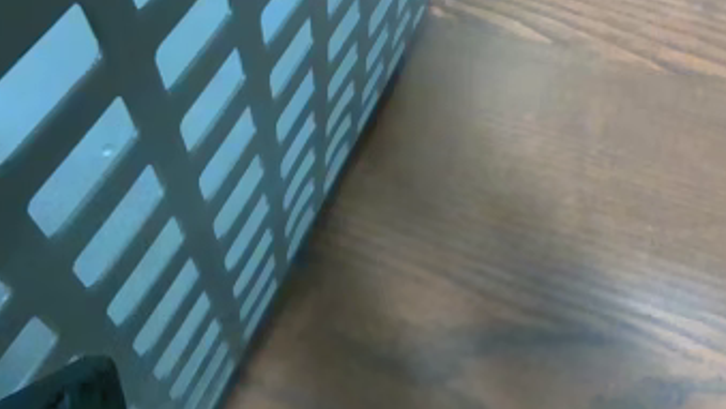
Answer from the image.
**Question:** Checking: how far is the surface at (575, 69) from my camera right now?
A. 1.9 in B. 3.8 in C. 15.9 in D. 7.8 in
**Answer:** C

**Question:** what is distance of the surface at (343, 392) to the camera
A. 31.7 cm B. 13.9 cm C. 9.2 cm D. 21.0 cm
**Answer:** A

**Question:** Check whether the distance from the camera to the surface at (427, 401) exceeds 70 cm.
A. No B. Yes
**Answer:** A

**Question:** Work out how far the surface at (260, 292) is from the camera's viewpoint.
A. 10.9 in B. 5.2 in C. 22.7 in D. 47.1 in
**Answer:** A

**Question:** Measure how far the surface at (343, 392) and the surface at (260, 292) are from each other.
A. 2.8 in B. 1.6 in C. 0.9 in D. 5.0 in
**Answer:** A

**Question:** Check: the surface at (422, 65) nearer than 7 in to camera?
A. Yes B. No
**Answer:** B

